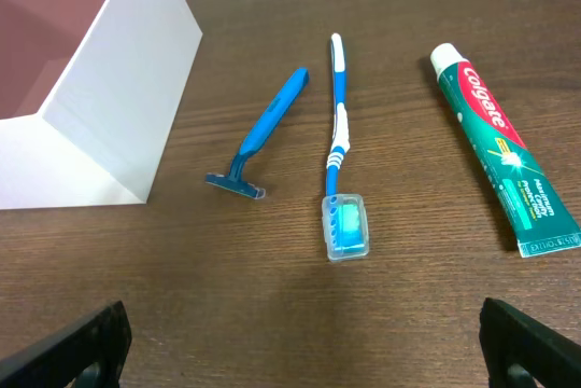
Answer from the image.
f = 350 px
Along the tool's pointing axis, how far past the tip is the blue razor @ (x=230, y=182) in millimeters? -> roughly 141 millimetres
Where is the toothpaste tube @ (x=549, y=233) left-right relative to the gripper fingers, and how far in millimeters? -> right: 122 millimetres
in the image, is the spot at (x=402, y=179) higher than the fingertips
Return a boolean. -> true
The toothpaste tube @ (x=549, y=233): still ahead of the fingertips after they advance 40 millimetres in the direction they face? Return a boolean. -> true
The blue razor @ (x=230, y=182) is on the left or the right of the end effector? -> left
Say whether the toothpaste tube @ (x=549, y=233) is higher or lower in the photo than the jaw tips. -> higher
